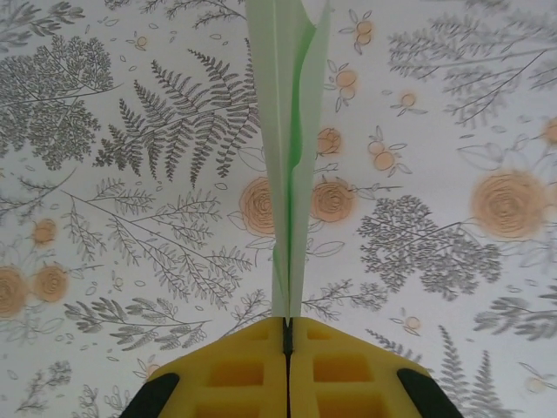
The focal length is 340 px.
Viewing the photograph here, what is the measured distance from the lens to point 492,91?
0.21 metres

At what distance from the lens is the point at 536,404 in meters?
0.19

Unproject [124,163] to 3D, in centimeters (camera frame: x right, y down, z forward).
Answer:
(-11.6, -3.4, 24.9)

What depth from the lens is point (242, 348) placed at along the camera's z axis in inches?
2.86

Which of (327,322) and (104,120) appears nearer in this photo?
(327,322)

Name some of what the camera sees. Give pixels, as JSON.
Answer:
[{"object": "paper plane", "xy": [291, 174]}]

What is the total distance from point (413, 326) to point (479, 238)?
6.7cm

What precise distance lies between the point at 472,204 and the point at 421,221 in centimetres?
3.2

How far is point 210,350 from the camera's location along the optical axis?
72 millimetres

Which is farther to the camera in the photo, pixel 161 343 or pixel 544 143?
pixel 161 343

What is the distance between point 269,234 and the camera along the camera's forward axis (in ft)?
0.74

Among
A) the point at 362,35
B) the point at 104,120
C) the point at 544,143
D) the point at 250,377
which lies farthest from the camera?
the point at 104,120

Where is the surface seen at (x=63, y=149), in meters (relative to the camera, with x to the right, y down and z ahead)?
(-0.169, -0.046, 0.259)

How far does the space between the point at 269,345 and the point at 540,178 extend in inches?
8.21

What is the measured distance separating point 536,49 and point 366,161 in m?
0.12

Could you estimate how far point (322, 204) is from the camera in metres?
0.22

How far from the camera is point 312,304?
8.58 inches

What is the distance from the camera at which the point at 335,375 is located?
0.238 feet
